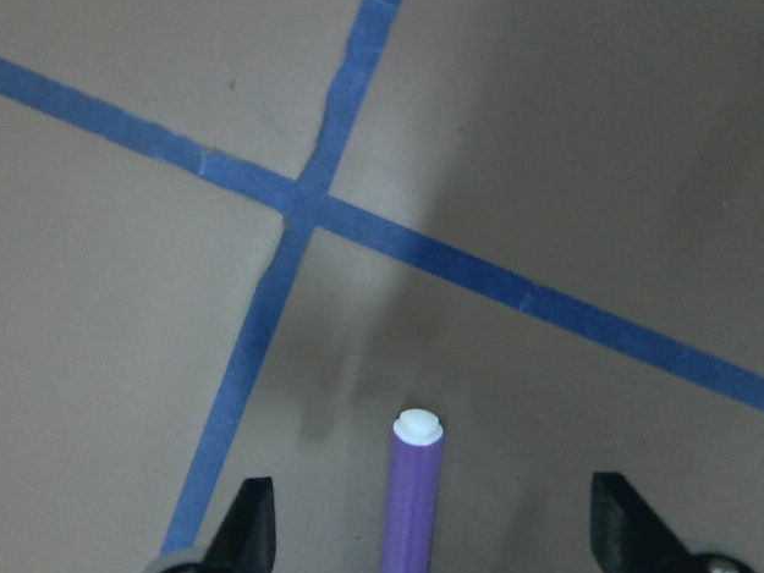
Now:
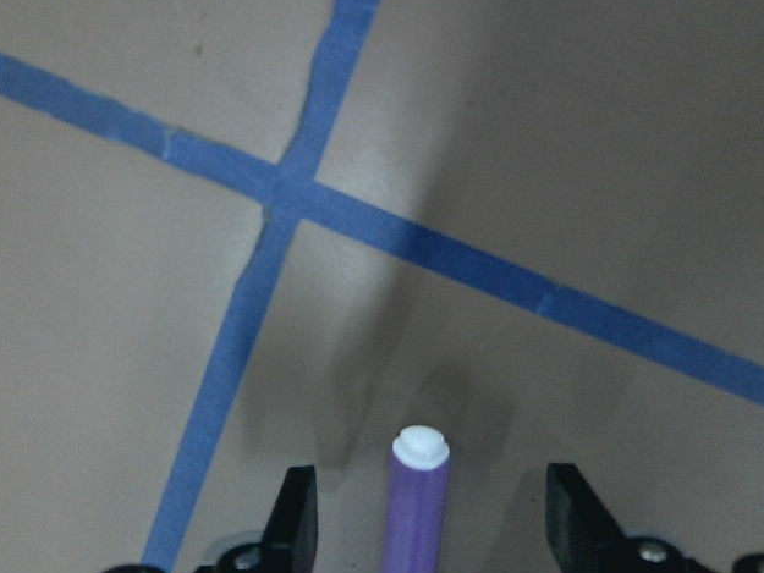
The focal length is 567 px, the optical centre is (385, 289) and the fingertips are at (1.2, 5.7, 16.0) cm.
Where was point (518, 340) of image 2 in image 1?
[504, 333]
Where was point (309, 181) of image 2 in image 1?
[324, 194]
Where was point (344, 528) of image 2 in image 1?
[349, 502]
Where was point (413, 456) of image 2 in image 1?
[411, 435]
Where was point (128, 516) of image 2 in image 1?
[157, 491]
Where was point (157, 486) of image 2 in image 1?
[183, 464]
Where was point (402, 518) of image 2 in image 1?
[401, 491]
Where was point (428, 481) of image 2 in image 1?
[424, 457]
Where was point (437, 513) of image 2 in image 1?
[433, 486]
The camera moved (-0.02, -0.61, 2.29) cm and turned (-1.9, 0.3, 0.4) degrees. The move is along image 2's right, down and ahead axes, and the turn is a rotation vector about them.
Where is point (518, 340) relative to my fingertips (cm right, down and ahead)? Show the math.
In image 1: (504, 333)
Lens distortion: small
Corrected for the turn = (504, 333) rotated by (1.9, -0.3, -0.4) degrees = (501, 313)
Disparity in y = 313 − 340 = -27 px
Pixels from centre = 313 − 289 = 24 px
Depth = (focal length × move down − pixels from centre × move ahead) / disparity = (567 × (-0.61) − 24 × 2.29) / (-27) = (-345.87 − 54.96) / (-27) = -400.83 / (-27) = 14.8 cm
Right of the camera = (x − centre x) × depth / focal length = (518 − 385) × 14.8 / 567 = 3.5 cm
Down from the camera = (y − centre y) × depth / focal length = (340 − 289) × 14.8 / 567 = 1.3 cm
From the fingertips = (right, down, depth) − fingertips = (3.5, 1.3, 14.8) − (1.2, 5.7, 16.0) = (2.3, -4.4, -1.2) cm
Between the fingers? no
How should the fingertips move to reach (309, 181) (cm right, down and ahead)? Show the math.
In image 1: (324, 194)
Lens distortion: small, but the parallax is too slight for a reliable depth
Depth by eye ≈ 14.0 cm
Right of the camera = (x − centre x) × depth / focal length = (309 − 385) × 14.0 / 567 = -1.9 cm
Down from the camera = (y − centre y) × depth / focal length = (181 − 289) × 14.0 / 567 = -2.7 cm
From the fingertips = (right, down, depth) − fingertips = (-1.9, -2.7, 14.0) − (1.2, 5.7, 16.0) = (-3.1, -8.4, -2.0) cm
Between the fingers? no
